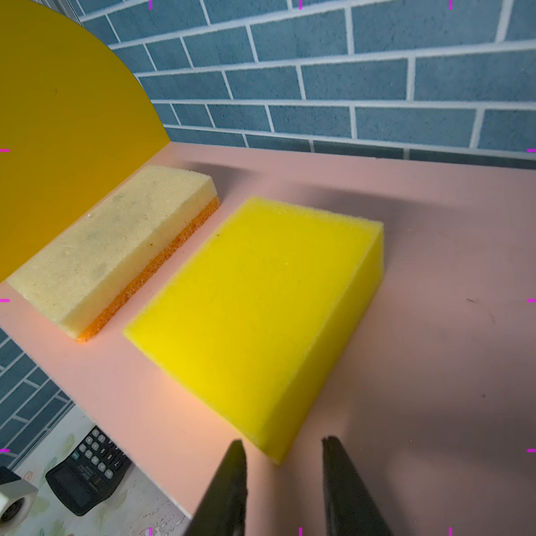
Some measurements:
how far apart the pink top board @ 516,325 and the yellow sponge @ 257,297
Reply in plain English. Roughly 3.8 in in a straight line.
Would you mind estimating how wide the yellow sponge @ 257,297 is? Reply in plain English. About 3.4 in.
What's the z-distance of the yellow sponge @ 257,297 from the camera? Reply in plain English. The camera is 4.4 in from the yellow sponge @ 257,297.
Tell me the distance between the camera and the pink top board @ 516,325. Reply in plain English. I'd say 4.4 in.
